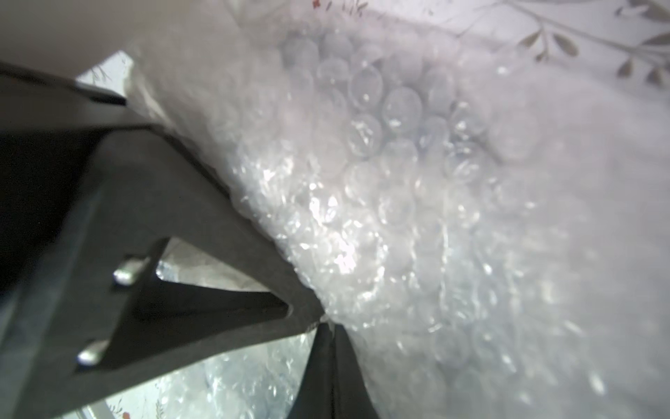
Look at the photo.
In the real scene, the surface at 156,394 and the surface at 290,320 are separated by 14.3 cm, point to point.
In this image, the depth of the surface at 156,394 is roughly 15.1 cm.
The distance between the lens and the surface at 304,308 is 8.5 cm.
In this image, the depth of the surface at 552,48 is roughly 7.7 cm.
